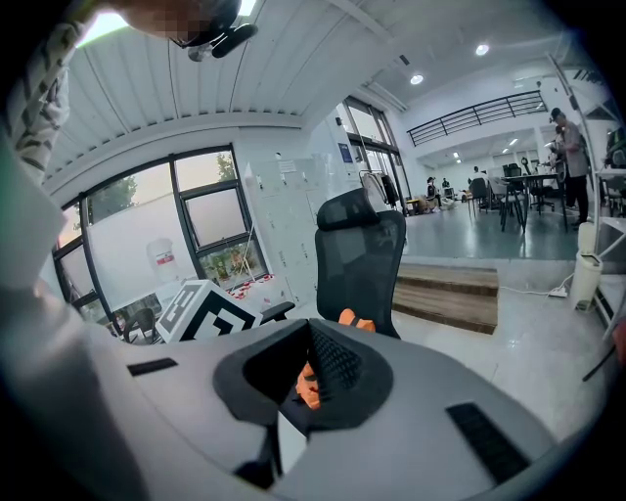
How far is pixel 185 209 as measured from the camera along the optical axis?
164.1cm

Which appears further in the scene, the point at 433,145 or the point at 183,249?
the point at 433,145

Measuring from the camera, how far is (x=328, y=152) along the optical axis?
8.249ft

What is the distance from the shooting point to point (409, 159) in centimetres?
410.2

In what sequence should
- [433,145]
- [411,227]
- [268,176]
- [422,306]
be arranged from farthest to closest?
1. [433,145]
2. [411,227]
3. [268,176]
4. [422,306]

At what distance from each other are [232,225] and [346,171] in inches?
92.10

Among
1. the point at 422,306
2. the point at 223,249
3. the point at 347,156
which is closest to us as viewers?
the point at 422,306

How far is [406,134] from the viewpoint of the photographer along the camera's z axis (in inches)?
147.91

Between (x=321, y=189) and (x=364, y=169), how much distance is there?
241.2 cm

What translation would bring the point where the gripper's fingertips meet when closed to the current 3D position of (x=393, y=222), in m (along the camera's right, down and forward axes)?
(0.332, -0.152, 0.429)

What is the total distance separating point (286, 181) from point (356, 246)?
53.08 inches

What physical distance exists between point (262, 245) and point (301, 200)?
88.6 cm

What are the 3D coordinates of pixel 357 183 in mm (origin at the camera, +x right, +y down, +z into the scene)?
(973, -1351, 2893)

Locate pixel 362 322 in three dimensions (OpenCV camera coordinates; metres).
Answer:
(0.138, 0.201, 0.362)

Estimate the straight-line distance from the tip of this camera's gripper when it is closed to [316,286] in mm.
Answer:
1826

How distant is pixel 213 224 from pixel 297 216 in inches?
49.60

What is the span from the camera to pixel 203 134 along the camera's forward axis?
146.6 centimetres

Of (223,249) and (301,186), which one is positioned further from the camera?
(223,249)

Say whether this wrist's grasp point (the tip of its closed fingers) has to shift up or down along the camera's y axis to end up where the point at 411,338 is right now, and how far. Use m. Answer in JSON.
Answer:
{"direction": "down", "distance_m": 0.630}

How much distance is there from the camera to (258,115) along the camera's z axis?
1.729m

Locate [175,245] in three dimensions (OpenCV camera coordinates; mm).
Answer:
(-1835, -35, 1589)

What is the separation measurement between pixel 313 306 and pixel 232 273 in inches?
50.78

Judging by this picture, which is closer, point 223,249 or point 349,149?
point 223,249

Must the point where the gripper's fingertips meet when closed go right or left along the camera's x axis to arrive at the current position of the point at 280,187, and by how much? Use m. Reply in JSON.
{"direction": "left", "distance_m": 0.350}

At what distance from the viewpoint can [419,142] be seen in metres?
3.797

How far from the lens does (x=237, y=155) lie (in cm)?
183.4

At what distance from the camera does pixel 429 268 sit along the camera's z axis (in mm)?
1349
